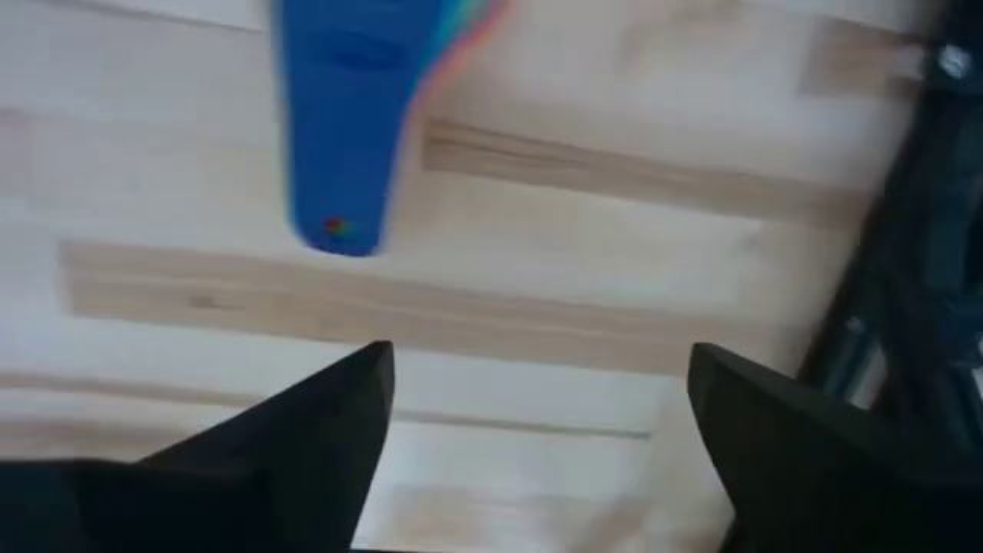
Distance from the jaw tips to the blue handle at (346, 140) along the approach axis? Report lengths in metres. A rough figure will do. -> 0.05
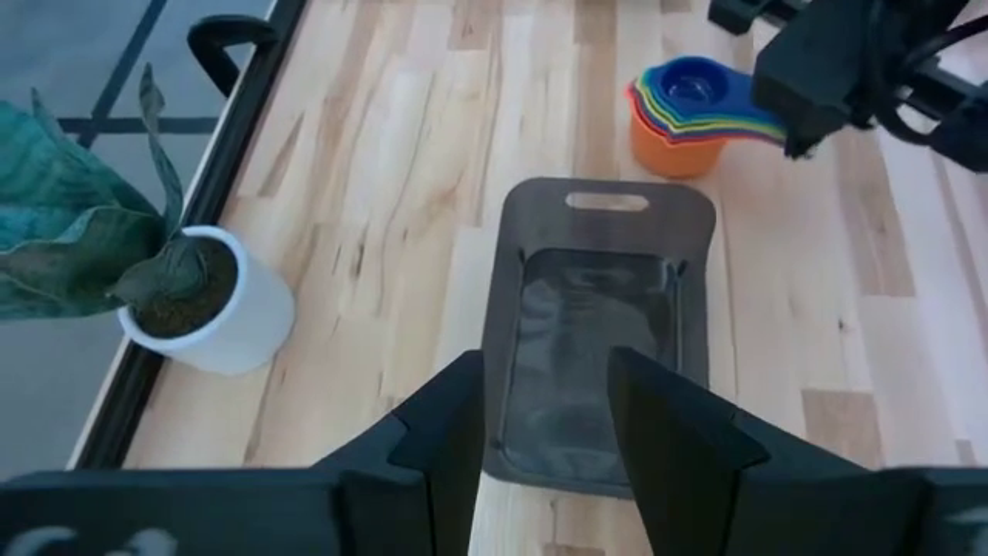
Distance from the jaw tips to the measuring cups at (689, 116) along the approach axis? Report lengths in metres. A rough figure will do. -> 0.30
